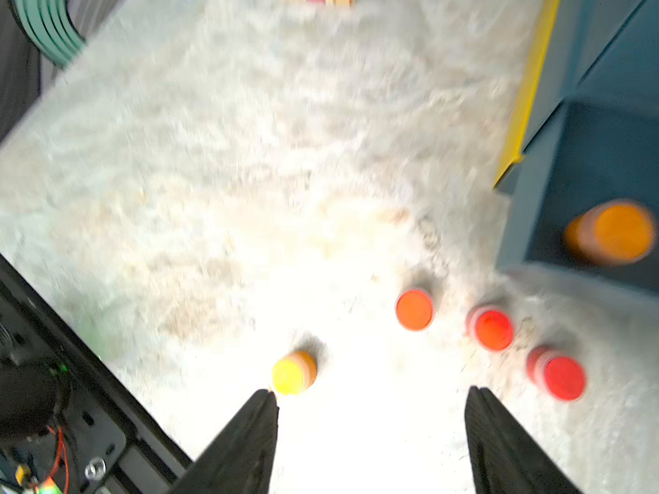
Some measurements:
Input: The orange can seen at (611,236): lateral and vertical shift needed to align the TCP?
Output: 13 cm to the right, 1 cm up
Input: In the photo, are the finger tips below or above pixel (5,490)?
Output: above
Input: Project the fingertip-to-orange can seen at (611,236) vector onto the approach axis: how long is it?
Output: 9 cm
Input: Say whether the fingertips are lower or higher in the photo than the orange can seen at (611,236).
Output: lower
